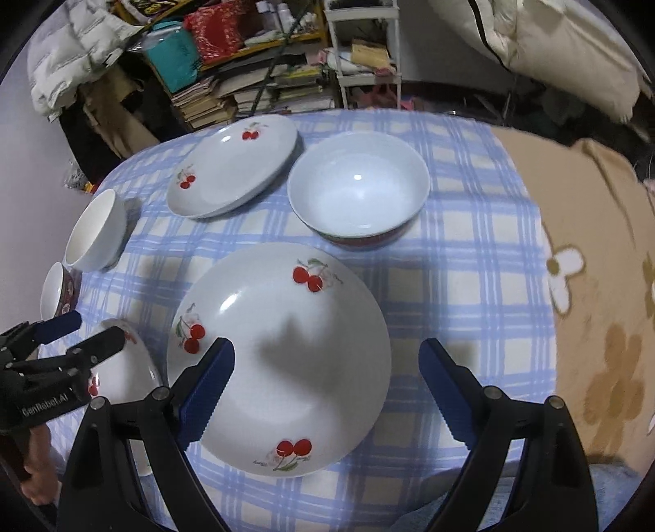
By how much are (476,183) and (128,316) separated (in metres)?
0.43

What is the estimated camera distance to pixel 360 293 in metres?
0.18

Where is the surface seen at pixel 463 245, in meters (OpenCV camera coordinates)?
(0.120, -0.023, 0.198)

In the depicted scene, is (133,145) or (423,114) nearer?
(423,114)

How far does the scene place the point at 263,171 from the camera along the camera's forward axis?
0.28 meters

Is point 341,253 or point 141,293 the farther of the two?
point 141,293

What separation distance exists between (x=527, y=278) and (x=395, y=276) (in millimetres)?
128

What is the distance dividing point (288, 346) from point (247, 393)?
5.6 cm

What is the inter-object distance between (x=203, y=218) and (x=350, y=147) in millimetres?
187

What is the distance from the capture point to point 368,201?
0.23 m

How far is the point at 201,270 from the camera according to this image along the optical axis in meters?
0.24

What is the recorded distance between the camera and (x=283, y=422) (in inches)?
6.89

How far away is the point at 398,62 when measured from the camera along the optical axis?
52.4 centimetres

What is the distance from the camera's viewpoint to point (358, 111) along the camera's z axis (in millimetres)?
319

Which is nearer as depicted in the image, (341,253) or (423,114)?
(341,253)

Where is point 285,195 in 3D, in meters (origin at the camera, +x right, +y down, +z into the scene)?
(-0.044, -0.081, 0.259)

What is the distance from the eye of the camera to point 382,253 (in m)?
0.21
